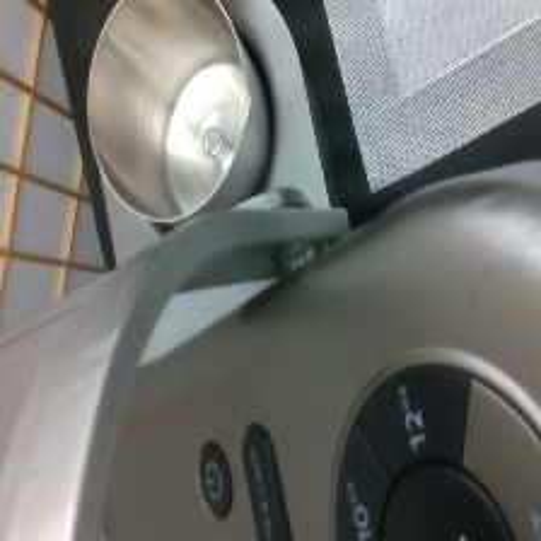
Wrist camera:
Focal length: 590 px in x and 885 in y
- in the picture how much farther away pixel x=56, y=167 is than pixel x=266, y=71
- 0.441 m.
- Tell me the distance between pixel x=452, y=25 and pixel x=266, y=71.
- 0.189 m.
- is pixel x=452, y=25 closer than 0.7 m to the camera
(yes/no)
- Yes.
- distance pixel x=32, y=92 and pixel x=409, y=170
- 0.499 m.
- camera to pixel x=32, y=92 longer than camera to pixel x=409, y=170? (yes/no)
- Yes.
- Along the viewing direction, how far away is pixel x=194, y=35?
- 0.375 m.
